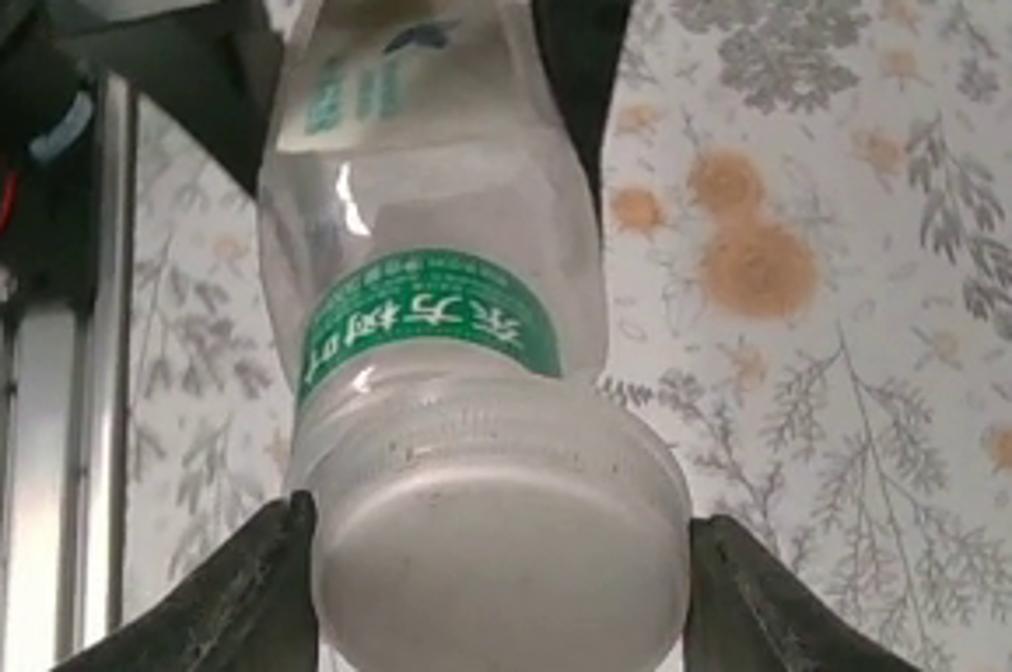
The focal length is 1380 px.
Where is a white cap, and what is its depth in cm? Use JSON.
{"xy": [502, 512], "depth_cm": 12.9}
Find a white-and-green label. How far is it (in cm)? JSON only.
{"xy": [432, 292], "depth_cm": 20.2}
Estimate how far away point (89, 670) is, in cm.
9.8
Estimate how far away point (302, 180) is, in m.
0.23
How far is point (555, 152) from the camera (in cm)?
24.1
